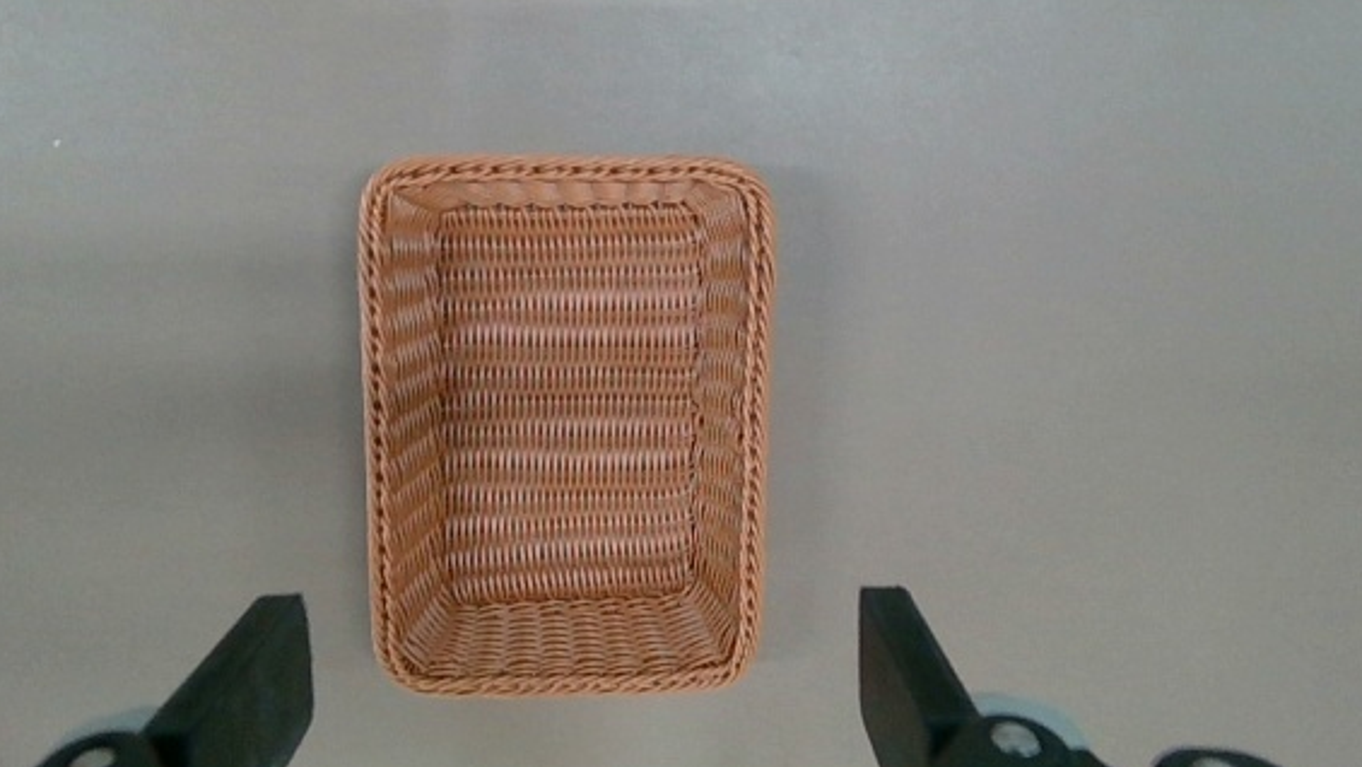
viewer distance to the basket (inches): 24.2
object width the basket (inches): 9.5
